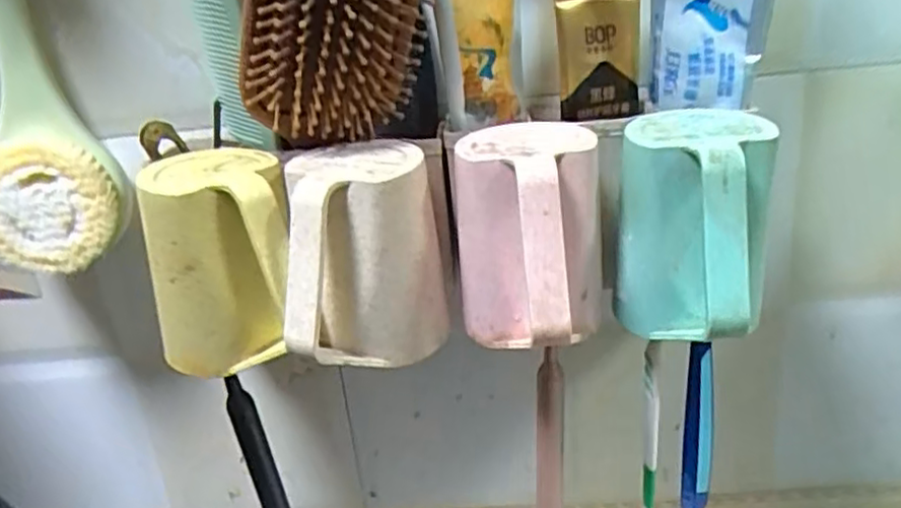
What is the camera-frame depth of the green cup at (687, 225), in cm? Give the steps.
Edges: (706, 109), (691, 342)
True size across the view ~ 11.1 cm
Size in the image = sqrt((706 - 691)**2 + (342 - 109)**2) = 233 px
Focal length ~ 700 px
Depth = focal length * true size / size in the image = 700 * 11.1 / 233 = 33.3 cm
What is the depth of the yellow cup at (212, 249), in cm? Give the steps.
Edges: (204, 149), (237, 372)
True size across the view ~ 11.1 cm
Size in the image = sqrt((237 - 204)**2 + (372 - 149)**2) = 225 px
Depth = focal length * true size / size in the image = 700 * 11.1 / 225 = 34.5 cm
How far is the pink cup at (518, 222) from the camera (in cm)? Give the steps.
Edges: (525, 122), (532, 348)
True size across the view ~ 10.7 cm
Size in the image = sqrt((532 - 525)**2 + (348 - 122)**2) = 226 px
Depth = focal length * true size / size in the image = 700 * 10.7 / 226 = 33.1 cm
